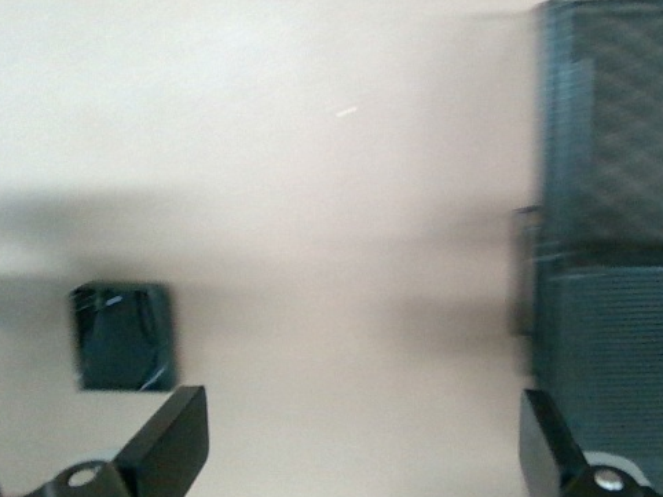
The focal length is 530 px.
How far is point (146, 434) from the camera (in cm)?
12.2
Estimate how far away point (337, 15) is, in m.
0.358
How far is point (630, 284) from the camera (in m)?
0.227
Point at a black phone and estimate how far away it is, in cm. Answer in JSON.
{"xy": [123, 335], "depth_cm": 39.4}
